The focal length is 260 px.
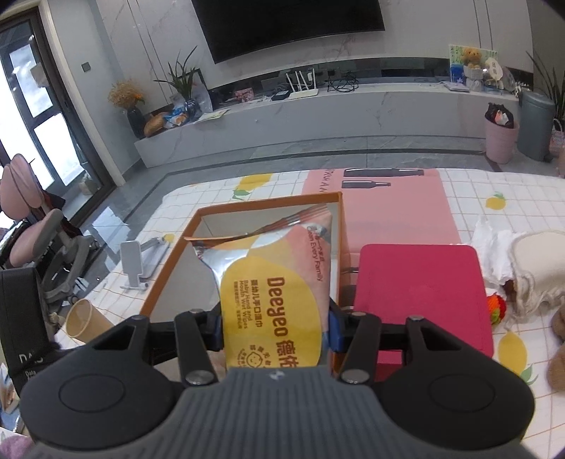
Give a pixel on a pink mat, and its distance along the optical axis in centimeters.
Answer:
(396,208), 42.9 centimeters

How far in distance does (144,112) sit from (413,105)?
7.456 feet

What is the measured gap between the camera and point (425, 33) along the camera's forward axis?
109.7 cm

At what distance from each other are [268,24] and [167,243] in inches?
62.32

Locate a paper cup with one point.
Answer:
(83, 320)

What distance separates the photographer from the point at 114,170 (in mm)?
2098

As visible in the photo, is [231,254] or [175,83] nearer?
[231,254]

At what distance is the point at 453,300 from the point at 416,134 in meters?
1.60

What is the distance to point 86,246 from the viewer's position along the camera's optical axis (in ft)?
4.37

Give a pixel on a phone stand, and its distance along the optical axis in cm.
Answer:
[136, 263], 45.4 cm

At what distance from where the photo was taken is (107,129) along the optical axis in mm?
1935

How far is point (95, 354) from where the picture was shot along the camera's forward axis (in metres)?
0.06

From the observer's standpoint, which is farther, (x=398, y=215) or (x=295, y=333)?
(x=398, y=215)

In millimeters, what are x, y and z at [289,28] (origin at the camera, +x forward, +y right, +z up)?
(1279, 68, 1328)

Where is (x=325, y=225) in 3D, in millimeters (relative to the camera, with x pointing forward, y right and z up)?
(125, 22, 7)

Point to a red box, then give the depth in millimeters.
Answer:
[420, 293], 191 millimeters

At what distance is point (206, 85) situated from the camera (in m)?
1.80

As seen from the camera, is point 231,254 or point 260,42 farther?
point 260,42

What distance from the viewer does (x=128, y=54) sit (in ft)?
5.46

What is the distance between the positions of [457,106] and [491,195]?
1253mm

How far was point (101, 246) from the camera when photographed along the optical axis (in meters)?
1.47
